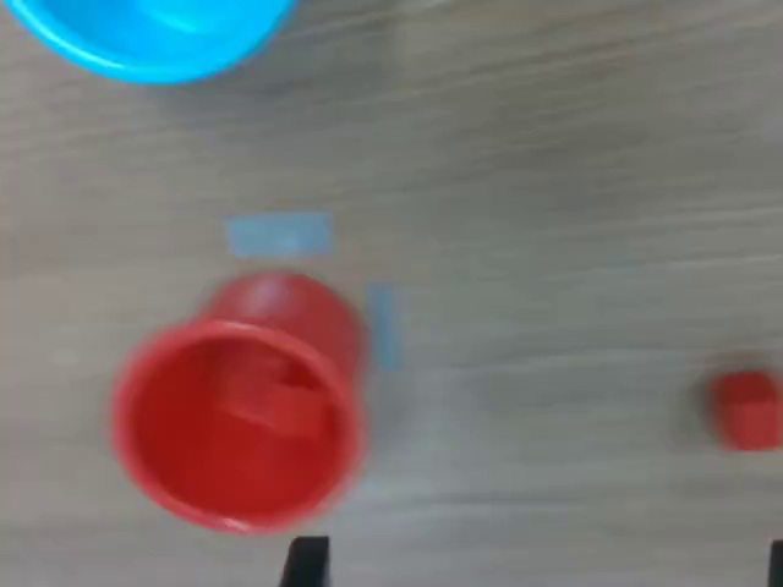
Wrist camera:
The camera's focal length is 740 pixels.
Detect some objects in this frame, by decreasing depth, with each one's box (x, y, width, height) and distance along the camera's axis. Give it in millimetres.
1. red cup: [111, 273, 255, 259]; 348 mm
2. blue tape strip: [367, 284, 36, 88]; 335 mm
3. blue tape strip: [226, 213, 107, 45]; 322 mm
4. red cube: [711, 371, 71, 80]; 314 mm
5. blue bowl: [6, 0, 290, 83]; 245 mm

